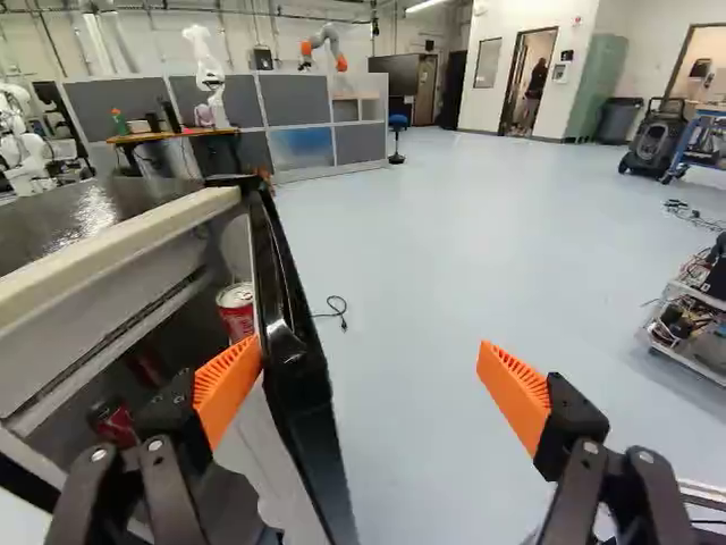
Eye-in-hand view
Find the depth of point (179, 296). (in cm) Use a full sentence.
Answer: The depth of point (179, 296) is 47.6 cm.
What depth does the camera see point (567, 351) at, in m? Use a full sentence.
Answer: From the lens, point (567, 351) is about 1.196 m away.
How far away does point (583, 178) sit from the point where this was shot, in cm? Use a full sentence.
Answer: The estimated depth of point (583, 178) from the camera is 368.2 cm.
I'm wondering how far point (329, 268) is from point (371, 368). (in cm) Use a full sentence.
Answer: The 3D distance between point (371, 368) and point (329, 268) comes to 86.9 cm.
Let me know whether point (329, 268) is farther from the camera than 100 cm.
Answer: Yes
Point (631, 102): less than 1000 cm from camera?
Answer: Yes
